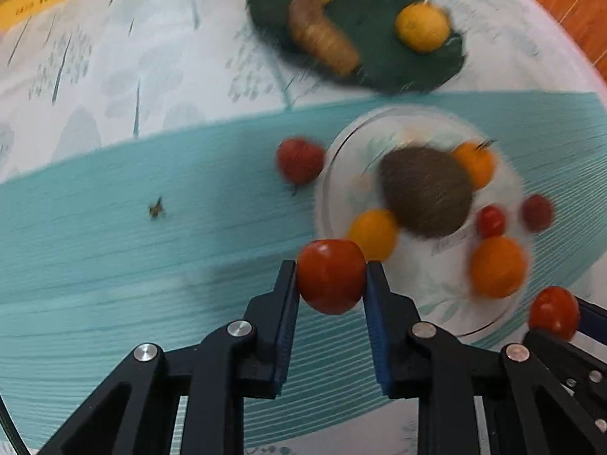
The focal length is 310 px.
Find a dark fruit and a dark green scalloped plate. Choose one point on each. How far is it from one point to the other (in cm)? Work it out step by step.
Dark fruit: pixel (427, 190), depth ≈ 17.7 cm
Dark green scalloped plate: pixel (368, 3), depth ≈ 32.8 cm
Offset across the image ≈ 23.0 cm
Depth offset = 32.8 − 17.7 = 15.1 cm
Distance = √(offset across the image² + depth offset²) = √(23.0² + 15.1²) = 27.5 cm
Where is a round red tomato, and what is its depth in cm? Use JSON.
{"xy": [332, 268], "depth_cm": 10.9}
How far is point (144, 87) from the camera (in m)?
0.231
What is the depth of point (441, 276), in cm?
21.1
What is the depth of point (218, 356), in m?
0.068
